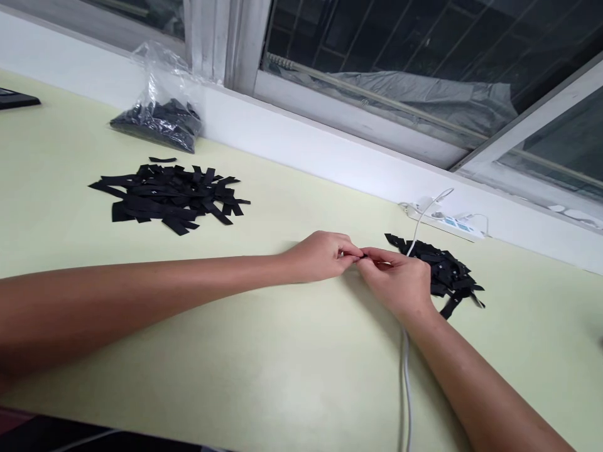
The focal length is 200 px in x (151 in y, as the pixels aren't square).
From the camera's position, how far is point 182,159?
432mm

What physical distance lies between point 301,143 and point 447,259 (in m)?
0.47

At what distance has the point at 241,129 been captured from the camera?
49.6 cm

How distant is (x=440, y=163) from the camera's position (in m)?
0.60

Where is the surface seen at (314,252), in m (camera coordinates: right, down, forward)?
(0.016, 0.044, 0.247)

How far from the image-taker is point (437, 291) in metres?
0.36

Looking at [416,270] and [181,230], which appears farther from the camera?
[181,230]

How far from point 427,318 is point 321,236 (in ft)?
0.56

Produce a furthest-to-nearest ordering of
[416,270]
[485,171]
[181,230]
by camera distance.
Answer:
[485,171], [181,230], [416,270]

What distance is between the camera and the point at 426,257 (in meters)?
0.38

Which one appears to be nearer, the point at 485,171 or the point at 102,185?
the point at 102,185

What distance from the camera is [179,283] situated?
17.4 cm

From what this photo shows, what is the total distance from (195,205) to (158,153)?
218mm

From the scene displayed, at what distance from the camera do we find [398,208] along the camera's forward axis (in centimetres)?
57.1

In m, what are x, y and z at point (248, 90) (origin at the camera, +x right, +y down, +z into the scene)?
(-0.141, -0.478, 0.529)

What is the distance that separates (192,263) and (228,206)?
19.8cm

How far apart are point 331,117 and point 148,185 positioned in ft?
1.66

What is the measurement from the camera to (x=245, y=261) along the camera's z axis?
0.689ft

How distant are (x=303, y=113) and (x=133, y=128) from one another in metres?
0.41

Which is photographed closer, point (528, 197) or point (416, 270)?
point (416, 270)

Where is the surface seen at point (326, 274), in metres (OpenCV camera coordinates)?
(0.032, 0.081, 0.254)

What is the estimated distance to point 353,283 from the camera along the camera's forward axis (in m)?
0.31

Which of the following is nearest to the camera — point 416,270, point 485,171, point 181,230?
point 416,270
